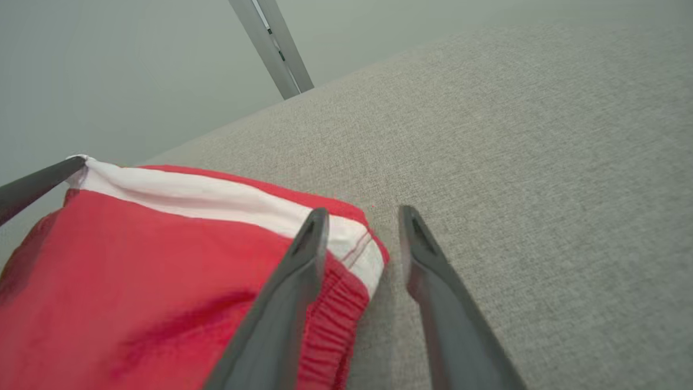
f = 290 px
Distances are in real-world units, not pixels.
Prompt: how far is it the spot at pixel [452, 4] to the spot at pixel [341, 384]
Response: approx 67.5 centimetres

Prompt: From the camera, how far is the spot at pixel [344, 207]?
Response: It's 16.3 centimetres away.

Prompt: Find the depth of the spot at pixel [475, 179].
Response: Roughly 15.5 centimetres.

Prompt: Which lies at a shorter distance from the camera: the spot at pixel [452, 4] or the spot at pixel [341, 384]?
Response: The spot at pixel [341, 384], it seems.

